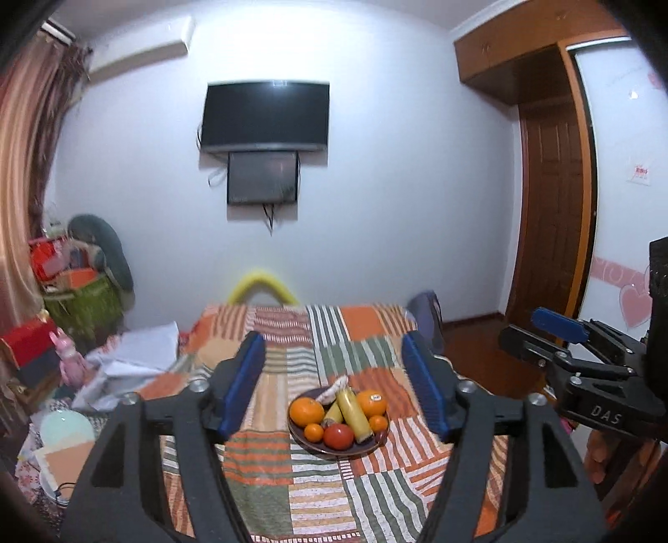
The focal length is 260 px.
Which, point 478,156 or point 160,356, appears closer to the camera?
point 160,356

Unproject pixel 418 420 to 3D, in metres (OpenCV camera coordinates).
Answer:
(0.167, 0.304, 0.432)

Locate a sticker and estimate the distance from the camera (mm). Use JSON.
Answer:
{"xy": [378, 397], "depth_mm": 436}

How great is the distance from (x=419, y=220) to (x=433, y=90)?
993 millimetres

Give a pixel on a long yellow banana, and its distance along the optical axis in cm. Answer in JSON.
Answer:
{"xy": [354, 416], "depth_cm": 39.2}

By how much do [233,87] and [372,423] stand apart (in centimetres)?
161.6

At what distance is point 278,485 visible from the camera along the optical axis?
0.925 ft

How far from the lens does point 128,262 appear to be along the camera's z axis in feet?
4.079

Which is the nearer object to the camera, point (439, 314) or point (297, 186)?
point (297, 186)

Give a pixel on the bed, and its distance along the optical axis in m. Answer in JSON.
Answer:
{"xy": [359, 322], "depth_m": 0.785}

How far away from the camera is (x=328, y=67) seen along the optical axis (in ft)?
4.092

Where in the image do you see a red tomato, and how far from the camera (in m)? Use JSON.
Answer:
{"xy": [338, 437], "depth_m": 0.353}

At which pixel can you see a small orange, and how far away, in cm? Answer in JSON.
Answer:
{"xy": [313, 432], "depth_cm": 36.4}

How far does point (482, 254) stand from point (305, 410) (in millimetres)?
1961

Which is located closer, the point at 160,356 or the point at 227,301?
the point at 160,356

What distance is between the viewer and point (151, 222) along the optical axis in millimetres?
1239

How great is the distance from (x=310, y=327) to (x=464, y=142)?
1.720m

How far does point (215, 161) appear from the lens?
1262 millimetres

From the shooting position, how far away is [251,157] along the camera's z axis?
1241 millimetres

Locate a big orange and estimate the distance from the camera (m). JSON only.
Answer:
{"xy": [307, 412], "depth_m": 0.397}

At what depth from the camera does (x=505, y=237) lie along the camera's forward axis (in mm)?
1890

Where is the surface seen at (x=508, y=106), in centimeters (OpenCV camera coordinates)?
(157.9, -148.0, 158.8)

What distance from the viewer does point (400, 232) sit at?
1.636m
